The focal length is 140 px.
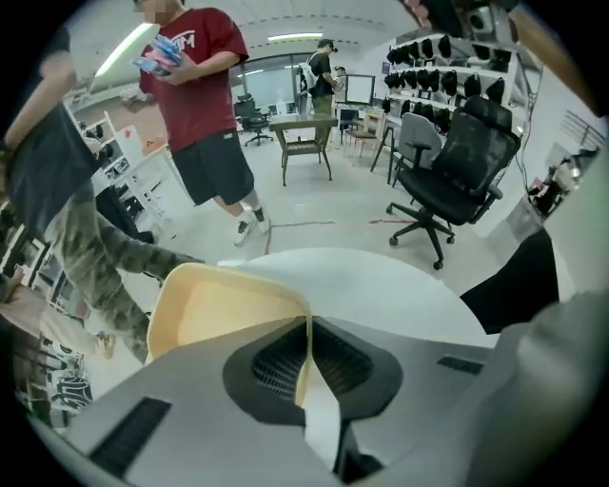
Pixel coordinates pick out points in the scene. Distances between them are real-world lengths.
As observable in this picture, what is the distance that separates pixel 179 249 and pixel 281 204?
111.4 centimetres

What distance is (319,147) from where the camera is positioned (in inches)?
50.20

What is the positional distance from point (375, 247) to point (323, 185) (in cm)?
89.8

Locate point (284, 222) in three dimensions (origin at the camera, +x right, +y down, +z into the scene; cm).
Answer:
(-20.0, -19.2, 121.2)

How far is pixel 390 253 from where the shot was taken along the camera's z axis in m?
0.972

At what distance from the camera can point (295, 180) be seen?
1.583 m

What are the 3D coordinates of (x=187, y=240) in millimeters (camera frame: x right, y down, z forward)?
(-1200, -44, 1205)

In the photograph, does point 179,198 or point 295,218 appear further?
point 179,198

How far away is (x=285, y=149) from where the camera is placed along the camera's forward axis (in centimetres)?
125.0

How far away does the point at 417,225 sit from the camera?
90.3 cm

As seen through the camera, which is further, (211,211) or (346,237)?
(211,211)

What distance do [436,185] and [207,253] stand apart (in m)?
1.776

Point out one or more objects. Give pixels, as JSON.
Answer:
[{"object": "black office chair", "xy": [447, 181]}, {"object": "container", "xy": [209, 309]}, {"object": "table", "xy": [381, 284]}]

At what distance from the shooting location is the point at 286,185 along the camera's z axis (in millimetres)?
1540

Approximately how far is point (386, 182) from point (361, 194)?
46.1cm

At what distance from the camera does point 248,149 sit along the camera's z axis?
2.445 metres

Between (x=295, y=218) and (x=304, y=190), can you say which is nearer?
(x=295, y=218)

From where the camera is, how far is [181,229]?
1.299 metres
